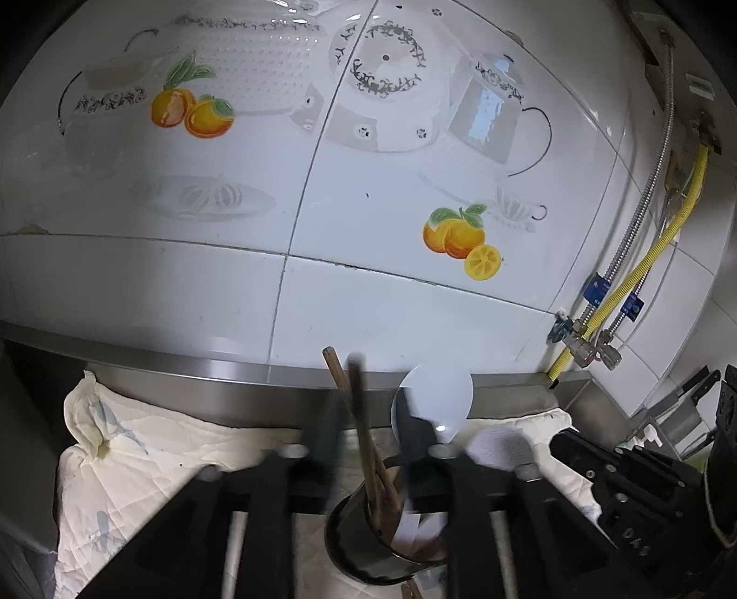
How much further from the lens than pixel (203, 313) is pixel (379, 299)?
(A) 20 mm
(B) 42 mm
(B)
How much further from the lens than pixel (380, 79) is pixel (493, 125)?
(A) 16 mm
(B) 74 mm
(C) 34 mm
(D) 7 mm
(C)
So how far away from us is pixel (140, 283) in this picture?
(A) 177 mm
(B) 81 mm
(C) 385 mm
(A)
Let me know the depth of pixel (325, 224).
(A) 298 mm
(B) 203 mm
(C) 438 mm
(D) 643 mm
(B)
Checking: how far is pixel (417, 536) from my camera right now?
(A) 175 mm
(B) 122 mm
(A)
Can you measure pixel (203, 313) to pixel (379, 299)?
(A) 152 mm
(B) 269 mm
(A)
